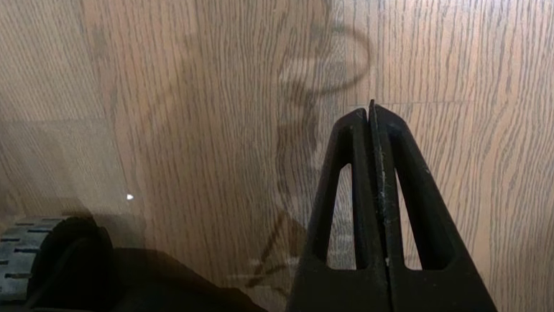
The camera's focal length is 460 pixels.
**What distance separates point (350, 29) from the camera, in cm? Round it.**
43 cm

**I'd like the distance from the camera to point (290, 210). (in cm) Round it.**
52 cm

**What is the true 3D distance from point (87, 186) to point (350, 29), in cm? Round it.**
34 cm

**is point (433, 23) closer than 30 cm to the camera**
nope

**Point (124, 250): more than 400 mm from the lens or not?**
yep

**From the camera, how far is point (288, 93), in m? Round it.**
0.46 m

